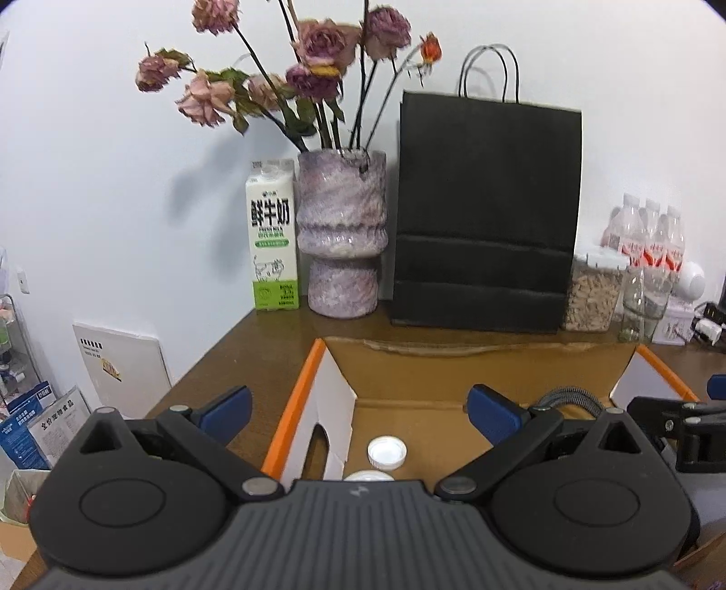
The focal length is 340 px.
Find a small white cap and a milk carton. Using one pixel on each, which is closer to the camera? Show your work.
Small white cap: pixel (387, 454), depth ≈ 24.4 cm
Milk carton: pixel (272, 236), depth ≈ 49.3 cm
Compare the depths: 24.4 < 49.3
Closer: small white cap
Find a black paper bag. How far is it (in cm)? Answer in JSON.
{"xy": [486, 213], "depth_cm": 42.0}
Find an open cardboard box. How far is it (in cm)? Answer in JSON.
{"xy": [295, 409], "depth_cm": 20.4}
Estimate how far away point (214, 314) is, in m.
0.682
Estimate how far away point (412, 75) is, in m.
0.451
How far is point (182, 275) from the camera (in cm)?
66.2
